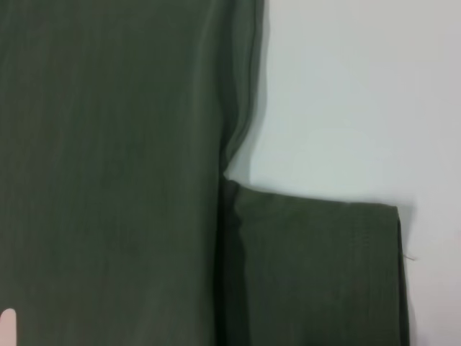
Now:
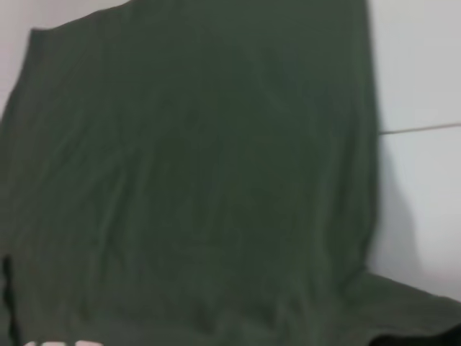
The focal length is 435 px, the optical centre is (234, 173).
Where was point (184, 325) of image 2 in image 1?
[31, 270]
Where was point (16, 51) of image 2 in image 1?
out of view
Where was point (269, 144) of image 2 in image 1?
[131, 27]
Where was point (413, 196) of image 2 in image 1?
[311, 55]
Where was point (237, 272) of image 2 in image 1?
[97, 189]
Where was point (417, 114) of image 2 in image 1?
out of view
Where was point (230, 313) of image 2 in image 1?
[89, 243]
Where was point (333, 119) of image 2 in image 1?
out of view
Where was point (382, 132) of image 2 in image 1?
out of view
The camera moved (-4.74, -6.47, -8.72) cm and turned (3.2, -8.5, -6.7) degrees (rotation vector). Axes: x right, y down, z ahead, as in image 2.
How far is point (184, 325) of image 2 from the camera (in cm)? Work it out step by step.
Same point in image 1: (31, 270)
Lens distortion: small
Corrected for the turn = (31, 270) rotated by (-3.2, 8.5, 6.7) degrees = (92, 270)
Disparity in x = 92 - 184 = -92 px
Pixels from centre = 92 - 234 = -142 px
Depth = (focal length * move right - pixels from centre * move ahead) / disparity = (435 * (-4.74) - (-142) * (-8.72)) / (-92) = (-2061.9 - 1238.24) / (-92) = -3300.14 / (-92) = 35.9 cm
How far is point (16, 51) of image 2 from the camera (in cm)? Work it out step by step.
Same point in image 1: out of view, so can't triangulate
Depth by eye: about 72.1 cm
